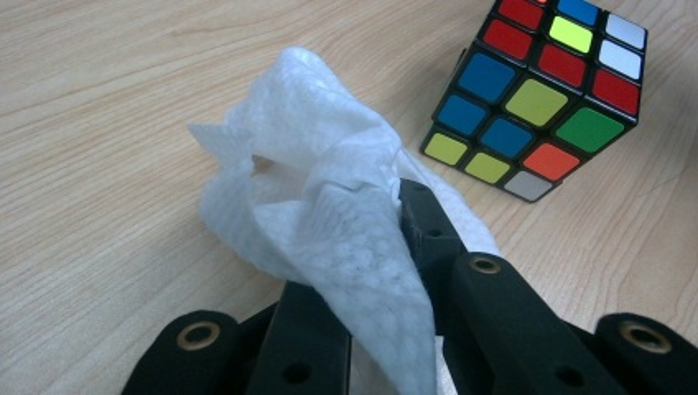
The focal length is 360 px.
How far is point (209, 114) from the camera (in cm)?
14.7
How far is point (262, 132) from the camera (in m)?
0.090
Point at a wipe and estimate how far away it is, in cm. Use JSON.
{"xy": [298, 208], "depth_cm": 7.6}
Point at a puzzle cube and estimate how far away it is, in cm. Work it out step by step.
Location: (539, 104)
Edges: (461, 57), (624, 132)
Apparent size = sqrt((624 - 461)^2 + (132 - 57)^2) = 179 px
Real size: about 5.5 cm
Distance from the camera = focal length * real size / apparent size = 360 * 5.5 / 179 = 11.1 cm
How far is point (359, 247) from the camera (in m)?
0.067
